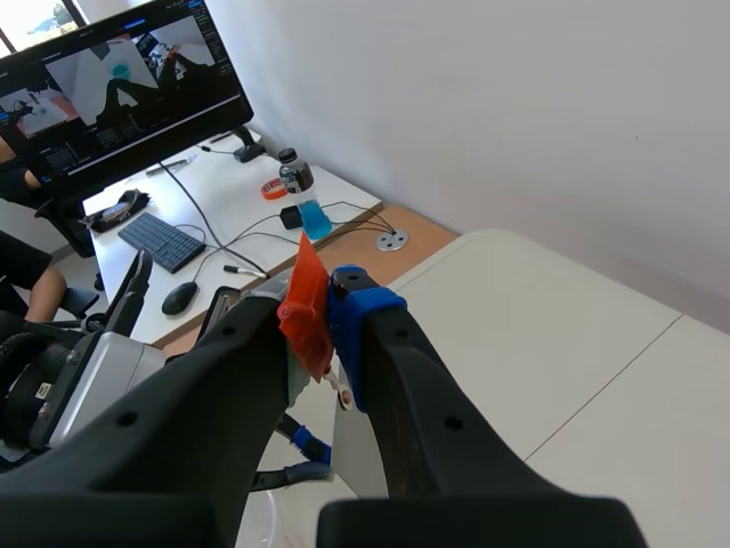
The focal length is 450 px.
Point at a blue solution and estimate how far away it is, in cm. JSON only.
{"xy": [317, 225], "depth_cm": 107.4}
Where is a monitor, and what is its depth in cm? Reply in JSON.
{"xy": [115, 96], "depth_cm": 116.1}
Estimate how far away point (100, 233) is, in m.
1.424
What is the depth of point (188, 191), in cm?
147.8
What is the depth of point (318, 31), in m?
0.988
